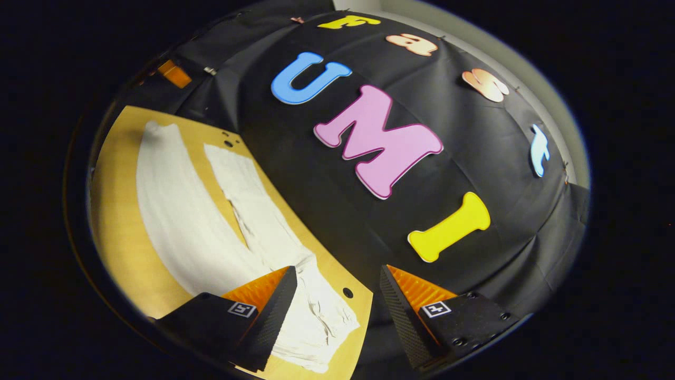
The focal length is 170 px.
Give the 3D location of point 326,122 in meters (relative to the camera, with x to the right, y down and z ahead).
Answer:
(-0.044, -0.287, 0.548)

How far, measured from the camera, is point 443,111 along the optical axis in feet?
1.382

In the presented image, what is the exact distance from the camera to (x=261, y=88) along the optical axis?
60.9cm

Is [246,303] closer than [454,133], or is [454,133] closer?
[246,303]

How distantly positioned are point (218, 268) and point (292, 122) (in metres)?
0.602

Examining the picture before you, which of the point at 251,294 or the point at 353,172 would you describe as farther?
the point at 353,172

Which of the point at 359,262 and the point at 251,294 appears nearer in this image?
the point at 251,294

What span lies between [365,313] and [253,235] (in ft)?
1.560

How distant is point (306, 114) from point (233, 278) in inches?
24.53

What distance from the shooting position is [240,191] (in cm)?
47.9

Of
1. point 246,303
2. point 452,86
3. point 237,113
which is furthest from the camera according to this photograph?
point 237,113

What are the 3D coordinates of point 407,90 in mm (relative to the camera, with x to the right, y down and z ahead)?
(240, -410, 448)

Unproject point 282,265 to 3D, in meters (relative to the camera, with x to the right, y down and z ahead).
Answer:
(-0.142, 0.208, 0.380)

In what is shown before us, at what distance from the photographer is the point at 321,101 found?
0.542 metres

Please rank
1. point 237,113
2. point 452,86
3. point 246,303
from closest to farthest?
point 246,303 < point 452,86 < point 237,113

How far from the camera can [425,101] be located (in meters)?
0.434

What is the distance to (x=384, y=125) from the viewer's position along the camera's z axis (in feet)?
1.591

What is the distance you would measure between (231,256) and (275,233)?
0.652 ft

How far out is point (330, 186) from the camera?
569 mm

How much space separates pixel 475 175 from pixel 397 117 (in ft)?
1.117

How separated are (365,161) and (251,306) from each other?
0.510 m

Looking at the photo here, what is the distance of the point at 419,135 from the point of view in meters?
0.457

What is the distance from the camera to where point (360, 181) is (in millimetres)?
531
